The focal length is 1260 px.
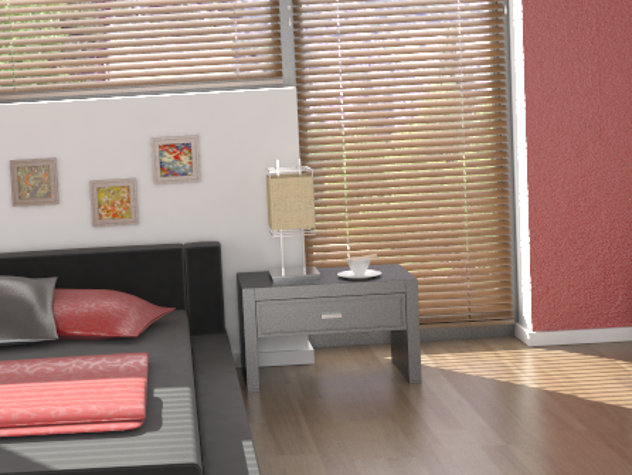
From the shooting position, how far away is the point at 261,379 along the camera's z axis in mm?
5294

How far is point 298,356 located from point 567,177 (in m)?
1.42

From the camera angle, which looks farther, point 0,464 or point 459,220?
point 459,220

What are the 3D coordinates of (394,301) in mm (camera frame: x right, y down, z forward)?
(308, 253, 5113)

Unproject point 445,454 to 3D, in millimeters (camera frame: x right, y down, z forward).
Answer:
(418, 709, 4241)

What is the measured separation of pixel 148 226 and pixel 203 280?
1.19 ft

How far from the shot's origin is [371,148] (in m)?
5.74

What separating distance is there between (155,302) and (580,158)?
77.6 inches

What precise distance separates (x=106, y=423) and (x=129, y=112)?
2116 millimetres

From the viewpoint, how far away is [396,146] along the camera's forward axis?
5751 mm

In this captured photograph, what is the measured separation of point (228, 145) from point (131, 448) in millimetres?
2273

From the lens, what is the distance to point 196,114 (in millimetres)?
5356

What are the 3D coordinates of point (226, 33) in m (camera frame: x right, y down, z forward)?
(-0.41, -0.92, 5.66)

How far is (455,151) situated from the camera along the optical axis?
19.0 ft

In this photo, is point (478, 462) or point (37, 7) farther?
point (37, 7)

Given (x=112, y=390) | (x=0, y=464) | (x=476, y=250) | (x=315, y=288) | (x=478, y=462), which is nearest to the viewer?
(x=0, y=464)

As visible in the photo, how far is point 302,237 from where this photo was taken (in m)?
5.26

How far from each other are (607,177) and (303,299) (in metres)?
1.55

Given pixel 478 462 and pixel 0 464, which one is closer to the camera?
pixel 0 464

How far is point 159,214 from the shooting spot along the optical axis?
5.39 meters

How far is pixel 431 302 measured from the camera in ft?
19.3

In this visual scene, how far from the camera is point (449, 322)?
232 inches

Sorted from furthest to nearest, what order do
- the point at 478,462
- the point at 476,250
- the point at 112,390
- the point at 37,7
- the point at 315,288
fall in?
the point at 476,250, the point at 37,7, the point at 315,288, the point at 478,462, the point at 112,390
